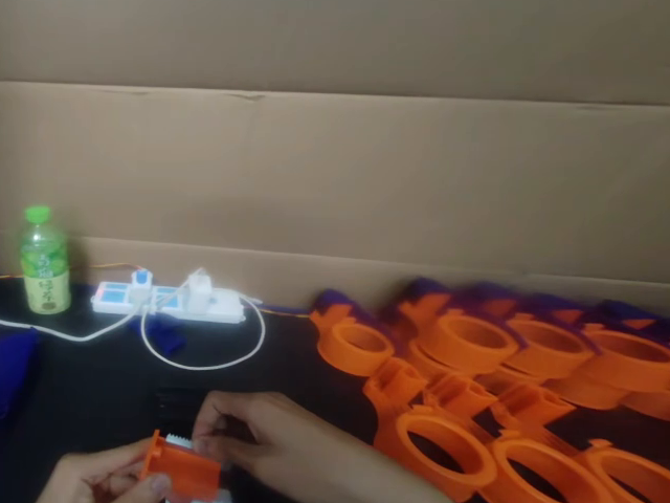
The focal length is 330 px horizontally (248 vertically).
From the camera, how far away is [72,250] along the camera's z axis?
408 mm

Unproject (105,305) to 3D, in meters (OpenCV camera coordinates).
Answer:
(-0.302, 0.108, 0.407)

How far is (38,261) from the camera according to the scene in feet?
1.022

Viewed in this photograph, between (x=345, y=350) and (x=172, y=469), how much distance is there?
0.955 feet

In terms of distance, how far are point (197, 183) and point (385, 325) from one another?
1.351 feet

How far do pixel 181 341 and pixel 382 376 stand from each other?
0.249 meters

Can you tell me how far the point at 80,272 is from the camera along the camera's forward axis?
0.429 meters

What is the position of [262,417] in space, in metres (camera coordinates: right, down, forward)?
(-0.044, 0.148, 0.237)

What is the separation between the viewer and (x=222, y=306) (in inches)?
19.80

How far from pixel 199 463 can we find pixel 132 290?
0.306 m

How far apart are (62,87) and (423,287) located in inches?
23.40

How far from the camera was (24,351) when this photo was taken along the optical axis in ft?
0.904

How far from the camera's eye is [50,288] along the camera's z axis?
1.126 ft

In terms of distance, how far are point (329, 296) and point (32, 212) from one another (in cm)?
46.1

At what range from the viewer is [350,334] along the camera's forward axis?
507 mm

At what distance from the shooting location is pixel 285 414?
0.239 metres

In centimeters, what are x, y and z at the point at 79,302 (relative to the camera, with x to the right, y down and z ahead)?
(-36.2, 11.1, 41.8)

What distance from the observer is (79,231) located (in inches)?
15.58
